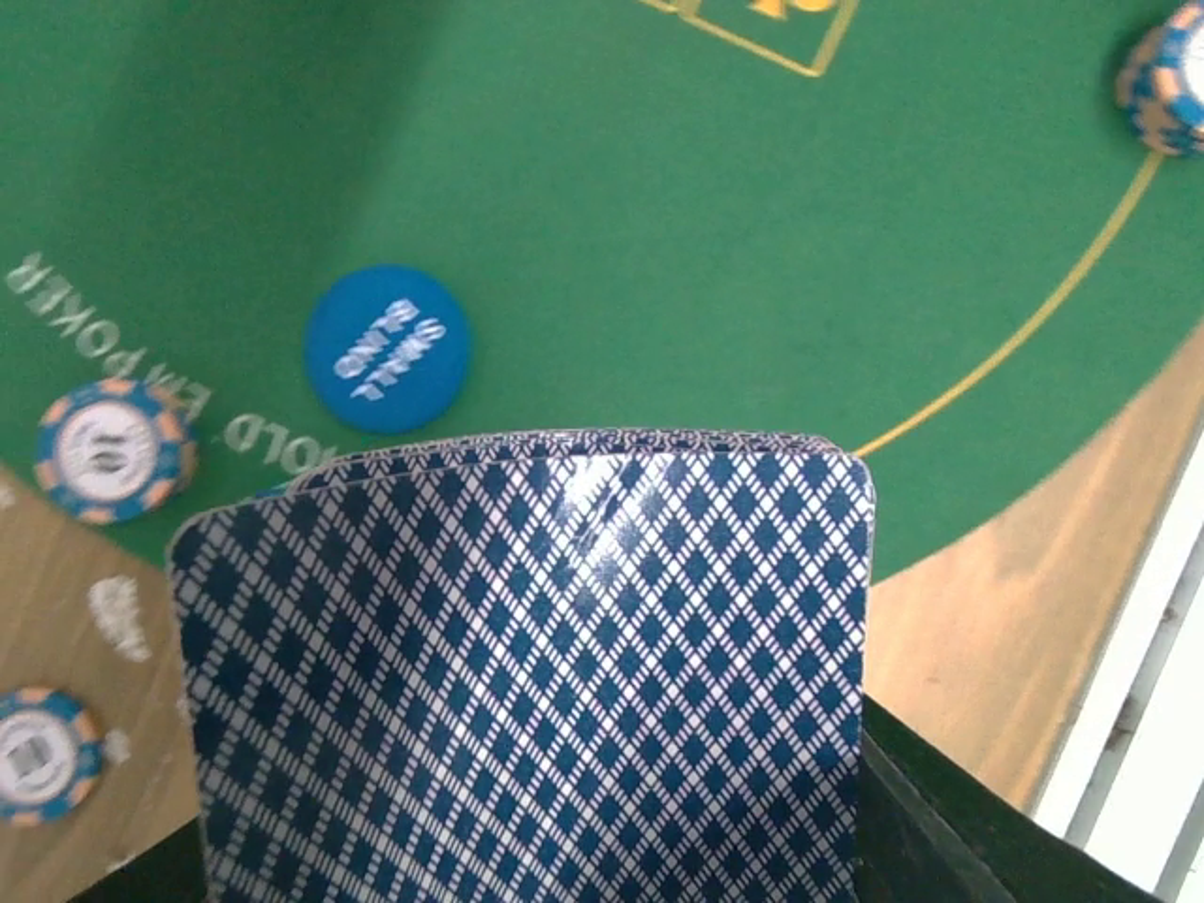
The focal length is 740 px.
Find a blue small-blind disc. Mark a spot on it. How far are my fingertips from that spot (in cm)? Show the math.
Where the fingertips would meet: pixel (605, 724), depth ~ 9.5 cm
Blue small-blind disc: pixel (386, 339), depth ~ 21.2 cm
Forward = object depth - fingertip depth = 21.2 - 9.5 = 11.7 cm
Right of the fingertips ~ -6.2 cm
Down from the fingertips ~ -6.9 cm
Straight-line distance = sqrt(forward**2 + right**2 + down**2) = sqrt(11.7**2 + (-6.2)**2 + (-6.9)**2) = 14.9 cm
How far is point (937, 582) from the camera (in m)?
0.215
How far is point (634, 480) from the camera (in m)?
0.065
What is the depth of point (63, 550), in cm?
22.1
